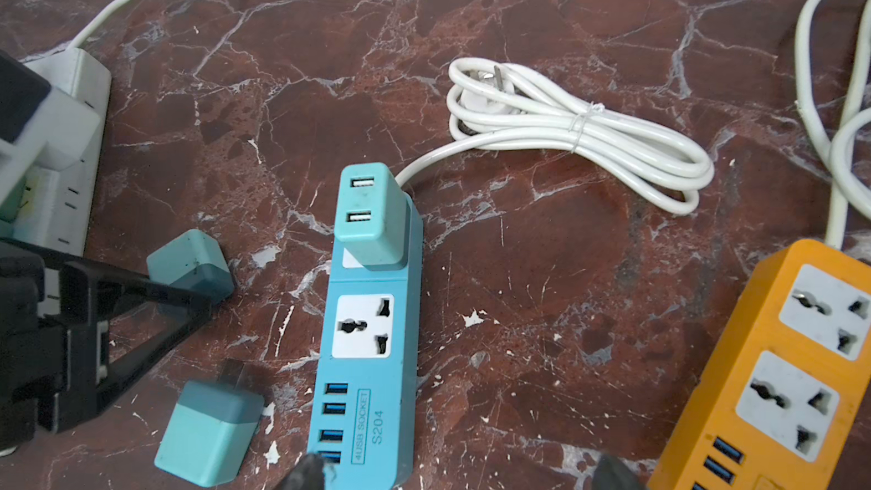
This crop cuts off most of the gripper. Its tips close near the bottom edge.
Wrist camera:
> which direction should the robot hand go, and how much, to face the teal plug at (x=371, y=217) straight on
Roughly is fine.
left: 0.04 meters, up: 0.02 meters
> Q: how far are the fingertips from the orange power strip at (x=788, y=395)? Roughly is fine.
around 0.17 meters
> How far forward of the tool tip is the teal plug at (x=371, y=217), along the tool axis? Roughly is fine.
around 0.11 meters
